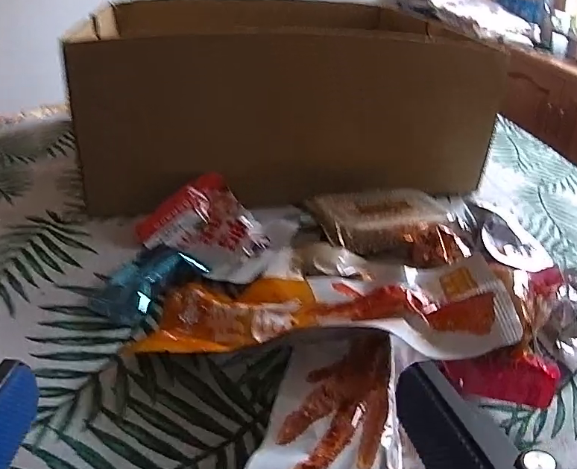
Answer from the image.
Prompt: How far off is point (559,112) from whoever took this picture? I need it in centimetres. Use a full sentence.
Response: The camera sees point (559,112) at a depth of 129.5 centimetres.

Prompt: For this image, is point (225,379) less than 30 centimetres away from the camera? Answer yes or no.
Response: Yes

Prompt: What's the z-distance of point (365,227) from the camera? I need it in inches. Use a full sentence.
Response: From the lens, point (365,227) is about 10.2 inches away.

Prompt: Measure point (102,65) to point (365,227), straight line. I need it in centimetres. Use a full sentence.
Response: The vector from point (102,65) to point (365,227) has a length of 17.3 centimetres.

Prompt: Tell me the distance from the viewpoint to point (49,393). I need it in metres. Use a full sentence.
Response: From the viewpoint of this photo, point (49,393) is 0.169 metres away.

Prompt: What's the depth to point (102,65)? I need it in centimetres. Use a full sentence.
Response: Looking through the camera, point (102,65) is about 22.7 centimetres away.

